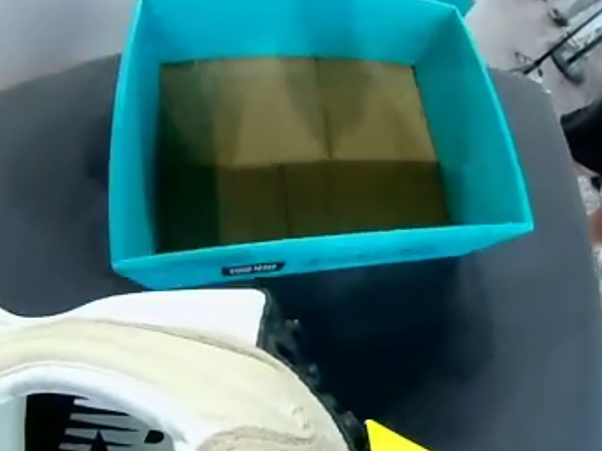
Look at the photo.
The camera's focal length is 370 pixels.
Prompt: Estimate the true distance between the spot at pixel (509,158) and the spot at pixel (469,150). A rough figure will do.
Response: 7 centimetres

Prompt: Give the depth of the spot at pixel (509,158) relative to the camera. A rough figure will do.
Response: 33 centimetres

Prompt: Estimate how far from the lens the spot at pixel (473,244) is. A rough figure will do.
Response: 37 centimetres

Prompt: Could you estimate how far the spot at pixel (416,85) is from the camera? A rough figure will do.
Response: 50 centimetres

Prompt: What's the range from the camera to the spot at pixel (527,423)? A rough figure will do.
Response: 39 centimetres

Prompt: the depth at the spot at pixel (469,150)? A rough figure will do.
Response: 40 centimetres

